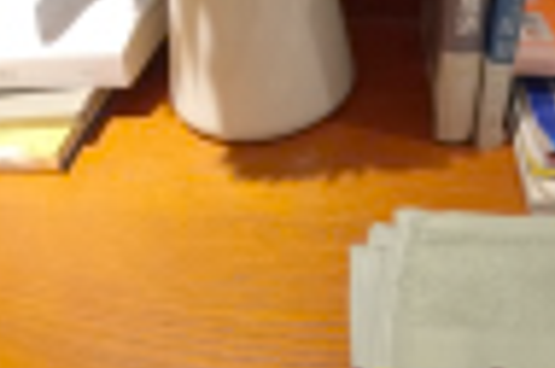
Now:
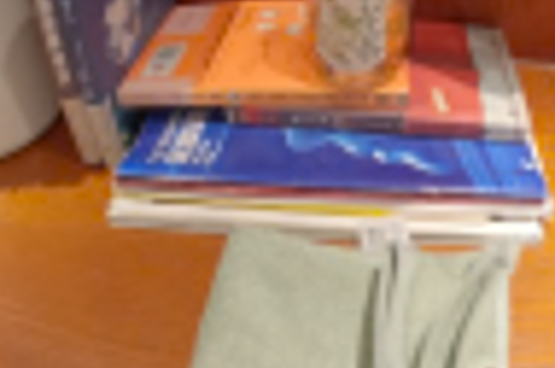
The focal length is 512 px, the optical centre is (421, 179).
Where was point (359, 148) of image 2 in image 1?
out of view
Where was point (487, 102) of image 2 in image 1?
out of view
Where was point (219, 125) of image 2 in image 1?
out of view
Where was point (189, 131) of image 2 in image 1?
out of view
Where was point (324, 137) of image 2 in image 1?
out of view
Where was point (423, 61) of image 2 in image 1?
out of view
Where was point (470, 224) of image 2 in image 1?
out of view
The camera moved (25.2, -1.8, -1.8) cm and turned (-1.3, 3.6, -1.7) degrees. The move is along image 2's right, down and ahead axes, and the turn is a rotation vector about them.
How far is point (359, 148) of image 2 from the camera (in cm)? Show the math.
Match in image 1: out of view, so can't triangulate
Depth ~ 34.4 cm
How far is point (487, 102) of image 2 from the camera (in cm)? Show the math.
Match in image 1: out of view, so can't triangulate
Depth ~ 37.4 cm
